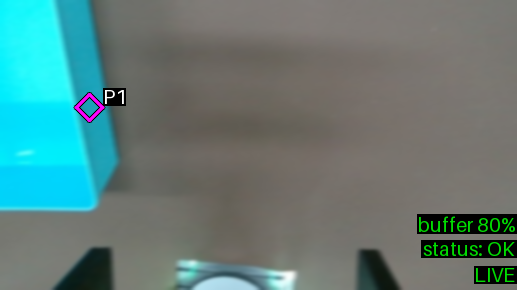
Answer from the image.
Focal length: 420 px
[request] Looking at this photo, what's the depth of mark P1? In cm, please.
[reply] 51.6 cm
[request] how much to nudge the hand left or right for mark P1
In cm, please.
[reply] 20.7 cm left
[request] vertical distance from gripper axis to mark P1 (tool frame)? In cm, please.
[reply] 2.3 cm up
